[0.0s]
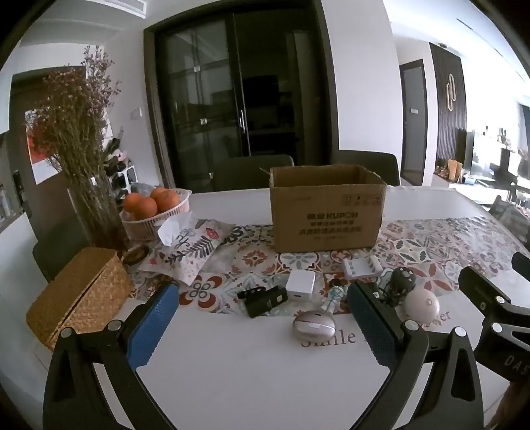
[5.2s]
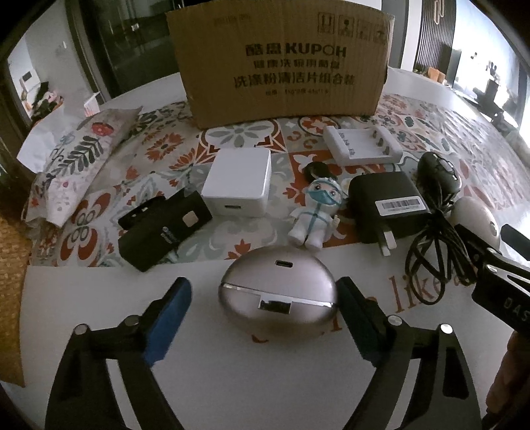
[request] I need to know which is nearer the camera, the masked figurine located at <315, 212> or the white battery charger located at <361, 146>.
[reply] masked figurine
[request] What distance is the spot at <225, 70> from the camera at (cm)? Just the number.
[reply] 15
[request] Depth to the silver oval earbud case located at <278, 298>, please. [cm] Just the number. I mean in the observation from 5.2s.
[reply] 9
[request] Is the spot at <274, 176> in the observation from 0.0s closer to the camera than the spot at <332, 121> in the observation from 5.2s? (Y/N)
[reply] N
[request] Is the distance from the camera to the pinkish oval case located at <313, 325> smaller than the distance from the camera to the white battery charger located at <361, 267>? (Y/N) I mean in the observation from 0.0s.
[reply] Y
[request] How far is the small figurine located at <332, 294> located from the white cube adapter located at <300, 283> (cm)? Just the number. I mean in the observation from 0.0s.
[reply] 6
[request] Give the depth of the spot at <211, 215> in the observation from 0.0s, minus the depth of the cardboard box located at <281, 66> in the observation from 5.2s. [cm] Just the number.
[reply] 49
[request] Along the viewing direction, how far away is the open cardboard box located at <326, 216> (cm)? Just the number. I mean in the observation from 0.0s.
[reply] 37
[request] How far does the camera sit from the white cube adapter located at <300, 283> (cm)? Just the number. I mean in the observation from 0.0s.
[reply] 32
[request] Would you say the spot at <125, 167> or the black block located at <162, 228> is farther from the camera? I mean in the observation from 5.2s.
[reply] spot at <125, 167>
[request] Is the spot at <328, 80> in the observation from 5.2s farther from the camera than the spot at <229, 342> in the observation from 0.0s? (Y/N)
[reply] N
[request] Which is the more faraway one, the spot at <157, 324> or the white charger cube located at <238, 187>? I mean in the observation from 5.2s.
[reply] white charger cube located at <238, 187>
